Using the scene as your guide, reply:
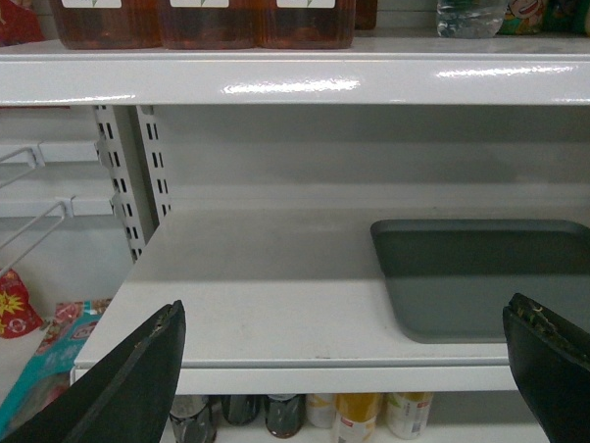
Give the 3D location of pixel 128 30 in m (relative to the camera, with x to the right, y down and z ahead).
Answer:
(-0.116, -0.133, 0.281)

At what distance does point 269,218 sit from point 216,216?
0.091m

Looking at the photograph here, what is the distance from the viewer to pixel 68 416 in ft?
0.216

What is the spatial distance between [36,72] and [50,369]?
0.553 meters

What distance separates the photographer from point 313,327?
443 mm

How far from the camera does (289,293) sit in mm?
498

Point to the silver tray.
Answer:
(495, 276)

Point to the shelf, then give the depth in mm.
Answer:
[251, 295], 496 mm

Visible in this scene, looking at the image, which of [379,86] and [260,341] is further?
[260,341]

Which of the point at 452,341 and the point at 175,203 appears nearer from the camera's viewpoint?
the point at 452,341

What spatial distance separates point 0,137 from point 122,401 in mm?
697

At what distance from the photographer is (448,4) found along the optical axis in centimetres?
37.8

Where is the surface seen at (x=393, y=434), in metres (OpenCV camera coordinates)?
(0.155, 0.337, 0.614)

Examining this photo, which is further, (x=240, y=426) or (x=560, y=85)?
(x=240, y=426)

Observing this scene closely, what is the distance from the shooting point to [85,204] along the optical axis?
67.4 cm

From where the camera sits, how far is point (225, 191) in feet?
2.250

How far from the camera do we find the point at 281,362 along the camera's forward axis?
405 millimetres

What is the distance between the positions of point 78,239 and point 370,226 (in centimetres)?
51.7

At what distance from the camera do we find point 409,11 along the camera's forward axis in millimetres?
531
